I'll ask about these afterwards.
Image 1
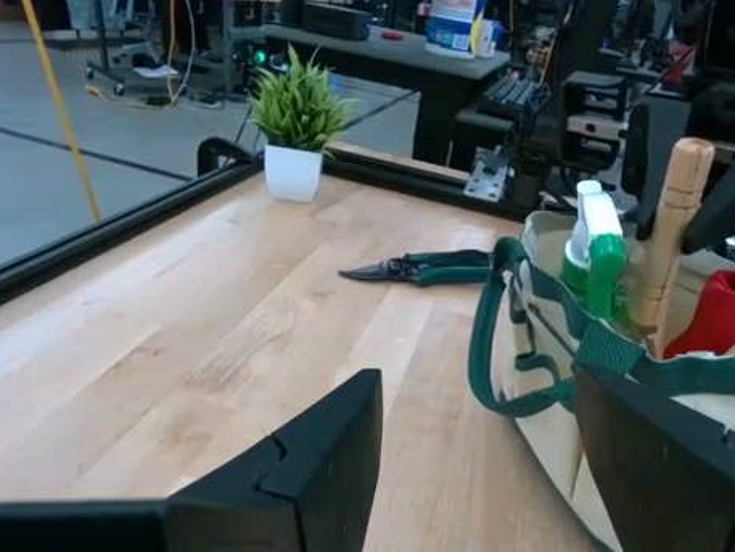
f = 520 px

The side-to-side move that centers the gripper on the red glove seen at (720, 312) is 6.1 inches right.
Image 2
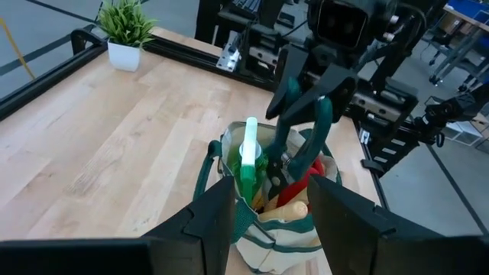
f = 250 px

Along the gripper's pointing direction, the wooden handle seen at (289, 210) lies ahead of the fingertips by 4.4 inches.
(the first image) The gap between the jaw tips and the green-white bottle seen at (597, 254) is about 5.6 inches.
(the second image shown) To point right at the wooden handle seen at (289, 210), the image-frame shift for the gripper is down.
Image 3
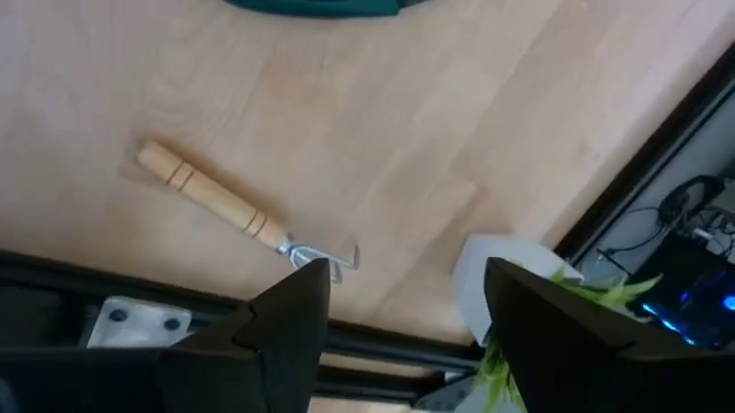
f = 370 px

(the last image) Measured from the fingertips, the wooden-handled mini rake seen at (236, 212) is 6.1 inches away.
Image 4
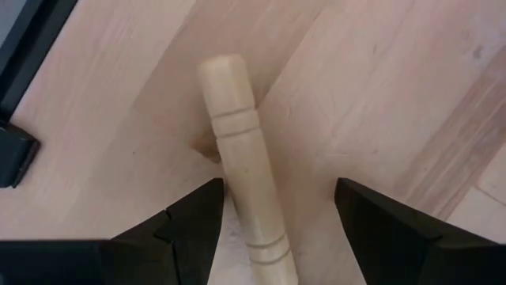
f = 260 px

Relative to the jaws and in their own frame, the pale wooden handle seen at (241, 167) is 0.6 inches left, 0.5 inches up and 0.3 inches back.
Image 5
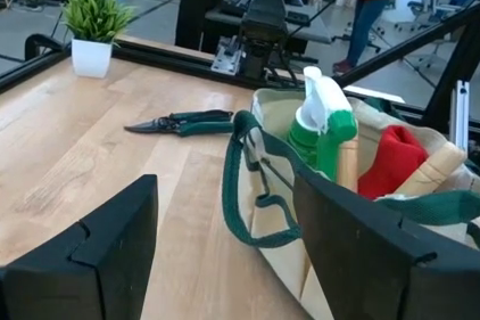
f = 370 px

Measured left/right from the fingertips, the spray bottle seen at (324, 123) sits 3.0 inches right.
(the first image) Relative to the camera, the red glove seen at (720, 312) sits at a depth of 11.5 inches.
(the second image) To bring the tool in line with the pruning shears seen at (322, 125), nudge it right.
